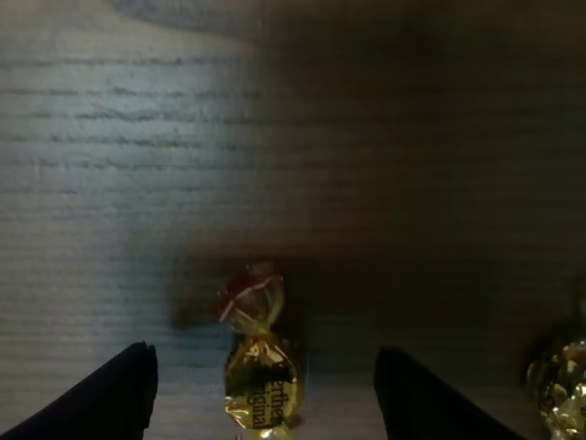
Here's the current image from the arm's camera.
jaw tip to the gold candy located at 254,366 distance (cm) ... 0.6
